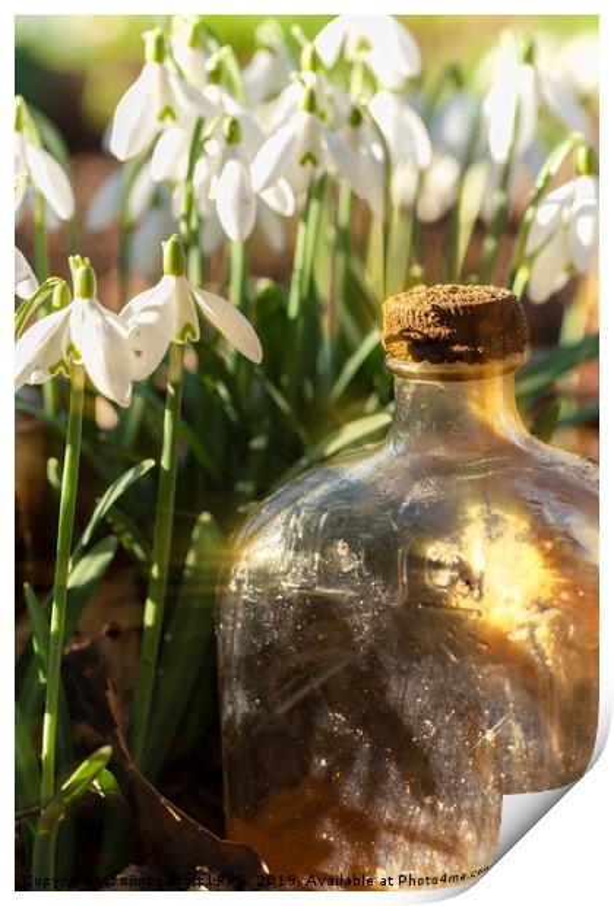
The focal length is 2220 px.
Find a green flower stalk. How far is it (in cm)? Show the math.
Location: (158, 531)
Opposite edges: (136, 763), (176, 237)
Size in the image = √((176 − 136)² + (763 − 237)²) = 528 px
Real size ≈ 10.6 cm
Depth = focal length × real size / size in the image = 2220 × 10.6 / 528 = 44.6 cm
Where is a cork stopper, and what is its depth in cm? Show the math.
Location: (453, 325)
Opposite edges: (382, 325), (527, 325)
Size in the image = 527 − 382 = 145 px
Real size ≈ 2.8 cm
Depth = focal length × real size / size in the image = 2220 × 2.8 / 145 = 42.9 cm
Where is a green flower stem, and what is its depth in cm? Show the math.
Location: (63, 585)
Opposite edges: (46, 800), (76, 366)
Size in the image = √((76 − 46)² + (800 − 366)²) = 435 px
Real size ≈ 8.5 cm
Depth = focal length × real size / size in the image = 2220 × 8.5 / 435 = 43.4 cm
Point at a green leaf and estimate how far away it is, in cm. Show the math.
Location: (186, 642)
Opposite edges: (151, 776), (209, 513)
Size in the image = √((209 − 151)² + (776 − 513)²) = 269 px
Real size ≈ 5.6 cm
Depth = focal length × real size / size in the image = 2220 × 5.6 / 269 = 46.2 cm
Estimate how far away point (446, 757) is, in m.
0.43
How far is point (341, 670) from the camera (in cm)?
43.1
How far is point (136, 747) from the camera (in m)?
0.46
